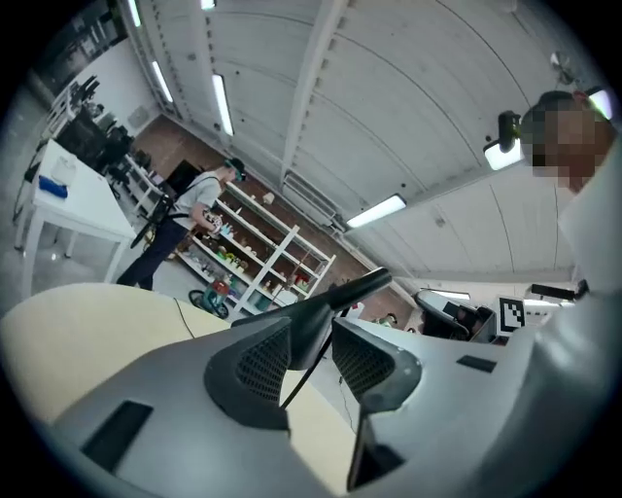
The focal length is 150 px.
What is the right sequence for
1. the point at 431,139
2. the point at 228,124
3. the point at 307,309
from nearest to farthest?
the point at 307,309 < the point at 431,139 < the point at 228,124

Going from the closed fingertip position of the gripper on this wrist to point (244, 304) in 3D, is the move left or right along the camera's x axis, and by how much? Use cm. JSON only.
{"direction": "left", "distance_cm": 129.2}

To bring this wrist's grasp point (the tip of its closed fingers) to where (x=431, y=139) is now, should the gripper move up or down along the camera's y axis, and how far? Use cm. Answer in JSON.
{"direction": "up", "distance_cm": 114.8}

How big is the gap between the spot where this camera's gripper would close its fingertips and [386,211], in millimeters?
2021

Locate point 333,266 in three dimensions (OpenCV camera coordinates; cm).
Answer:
(54.1, 43.1, 370.6)

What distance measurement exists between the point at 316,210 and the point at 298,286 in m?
1.652

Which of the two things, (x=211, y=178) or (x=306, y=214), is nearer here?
(x=211, y=178)

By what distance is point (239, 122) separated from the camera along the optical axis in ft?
7.438

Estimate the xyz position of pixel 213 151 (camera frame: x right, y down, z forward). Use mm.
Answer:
(-2680, -2648, 3064)

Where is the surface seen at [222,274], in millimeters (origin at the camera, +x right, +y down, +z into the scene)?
(-1919, 541, 2789)

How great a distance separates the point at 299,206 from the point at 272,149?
1.416 m

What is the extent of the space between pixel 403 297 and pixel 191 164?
22.640 ft

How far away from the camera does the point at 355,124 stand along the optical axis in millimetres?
1369

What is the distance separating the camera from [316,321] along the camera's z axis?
0.214m

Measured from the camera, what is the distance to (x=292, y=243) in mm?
3441

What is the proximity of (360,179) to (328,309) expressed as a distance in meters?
2.310

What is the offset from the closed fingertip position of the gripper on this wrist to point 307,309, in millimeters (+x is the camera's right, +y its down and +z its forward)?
(-16, 41, 107)

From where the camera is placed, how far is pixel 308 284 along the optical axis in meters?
3.164

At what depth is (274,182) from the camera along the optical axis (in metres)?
3.444

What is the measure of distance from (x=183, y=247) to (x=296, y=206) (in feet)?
8.695

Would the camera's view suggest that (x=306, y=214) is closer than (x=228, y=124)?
No

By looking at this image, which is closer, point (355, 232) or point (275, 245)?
point (275, 245)

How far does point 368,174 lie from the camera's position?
191.0cm

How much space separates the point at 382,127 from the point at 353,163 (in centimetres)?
70.2

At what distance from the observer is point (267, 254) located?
9.278ft

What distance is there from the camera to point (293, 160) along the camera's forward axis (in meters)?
2.570

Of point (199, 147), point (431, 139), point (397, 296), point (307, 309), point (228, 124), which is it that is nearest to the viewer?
point (307, 309)
